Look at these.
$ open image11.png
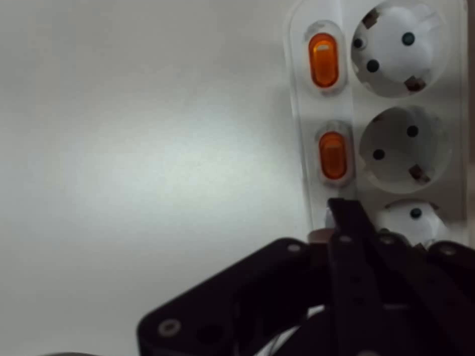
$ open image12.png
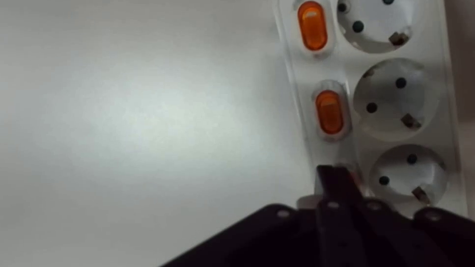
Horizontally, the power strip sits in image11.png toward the right.
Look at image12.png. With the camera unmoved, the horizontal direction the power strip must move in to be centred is left.
